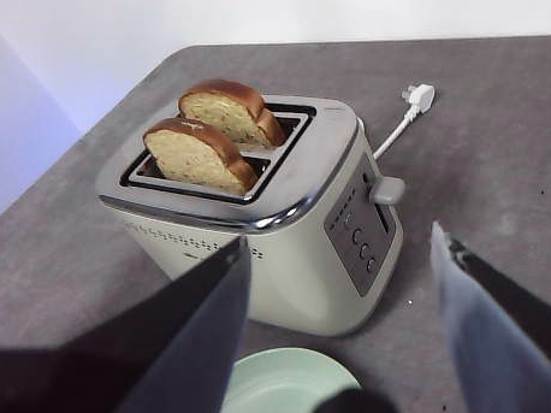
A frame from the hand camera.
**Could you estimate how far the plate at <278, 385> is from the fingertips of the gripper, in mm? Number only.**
419

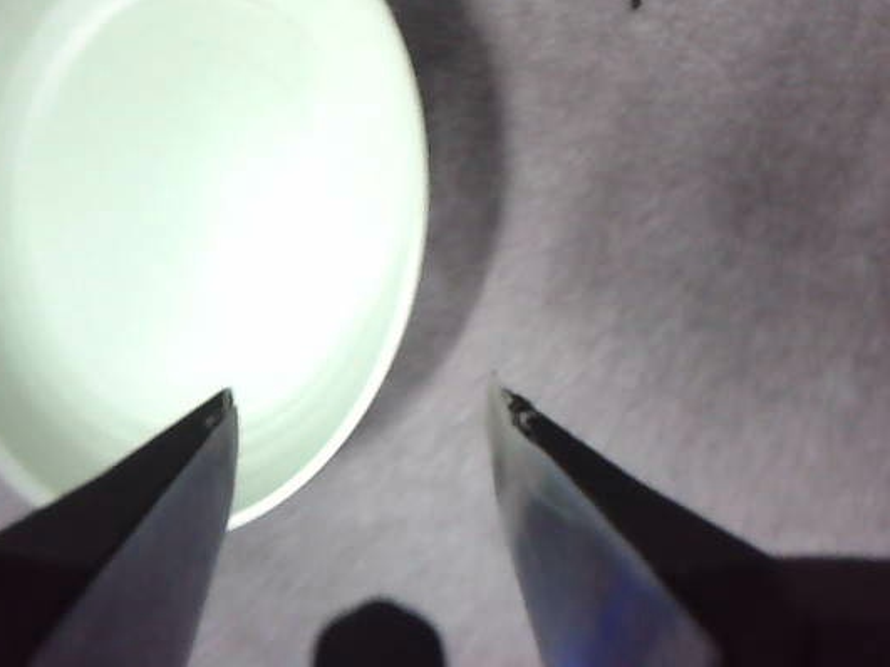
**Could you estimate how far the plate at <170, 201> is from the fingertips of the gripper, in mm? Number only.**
153

